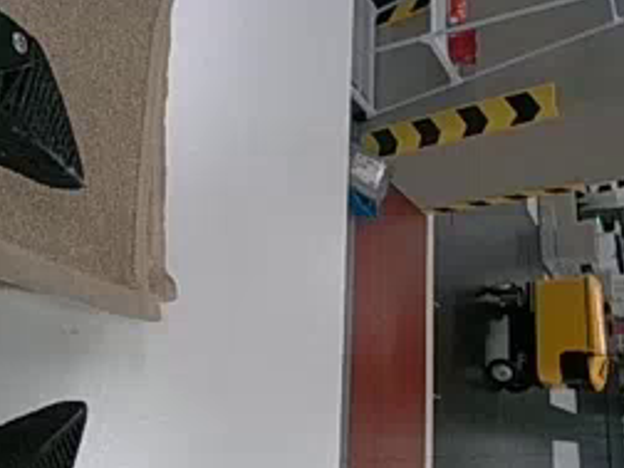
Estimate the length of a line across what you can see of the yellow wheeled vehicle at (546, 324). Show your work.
Actual span ≈ 75.3 cm
Endpoints: (542, 280), (552, 386)
Span in the image = √((552 - 542)² + (386 - 280)²) = 106 px
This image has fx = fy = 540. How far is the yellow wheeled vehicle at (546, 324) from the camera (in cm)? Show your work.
Depth = focal length · actual span / span in the image = 540 · 75.3 / 106 = 383.6 cm
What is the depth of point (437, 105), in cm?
221.1
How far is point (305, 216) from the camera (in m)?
0.459
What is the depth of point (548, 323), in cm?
370.9
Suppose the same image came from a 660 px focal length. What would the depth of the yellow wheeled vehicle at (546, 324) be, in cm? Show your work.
Depth = focal length · actual span / span in the image = 660 · 75.3 / 106 = 468.8 cm
